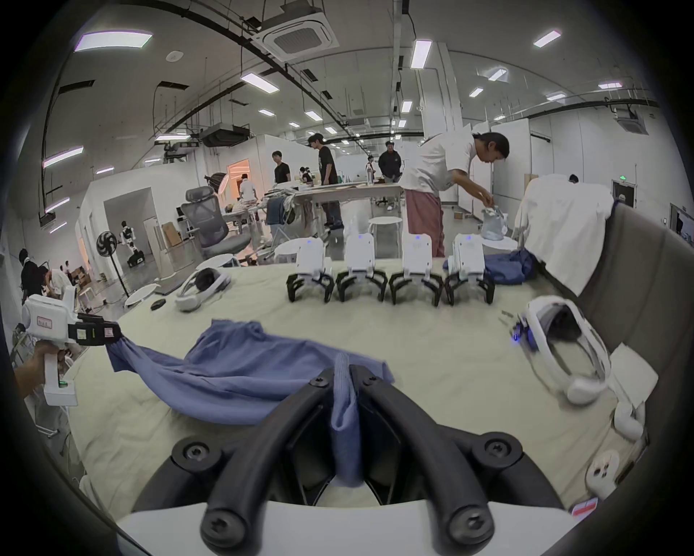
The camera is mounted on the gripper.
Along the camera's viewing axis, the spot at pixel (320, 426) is 7 centimetres out.
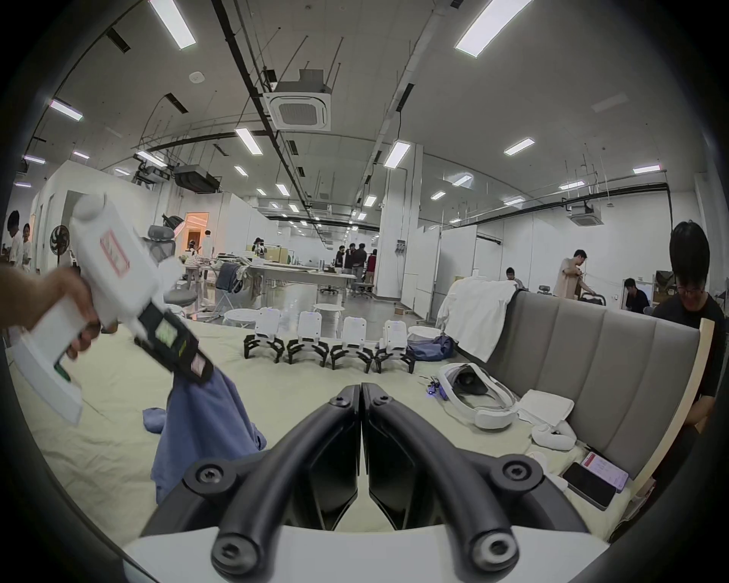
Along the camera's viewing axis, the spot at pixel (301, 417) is 45 centimetres out.
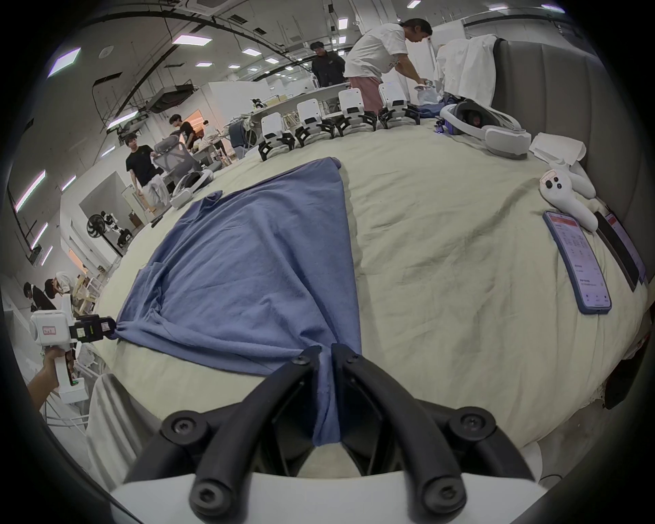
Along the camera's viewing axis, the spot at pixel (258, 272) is 23 centimetres out.
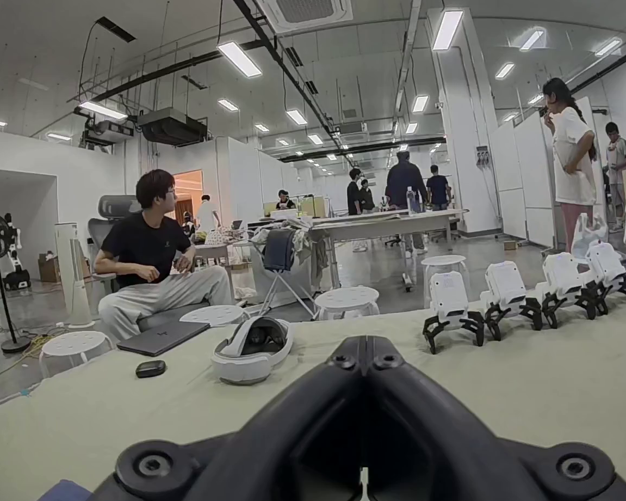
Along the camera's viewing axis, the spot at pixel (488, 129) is 512 centimetres out.
